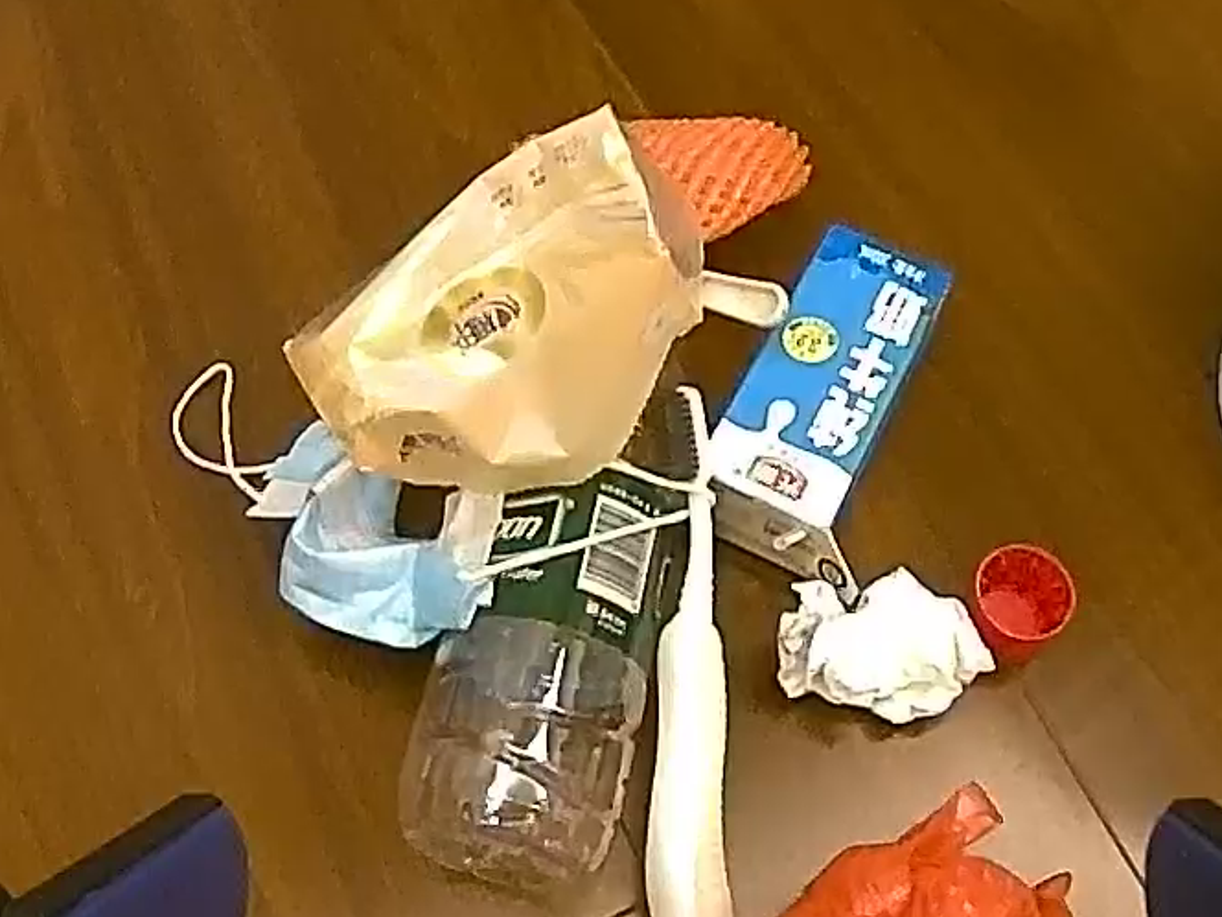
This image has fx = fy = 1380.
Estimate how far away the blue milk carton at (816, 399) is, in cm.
46.6
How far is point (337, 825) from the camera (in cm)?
41.1
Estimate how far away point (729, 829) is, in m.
0.426
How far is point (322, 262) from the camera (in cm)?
51.4
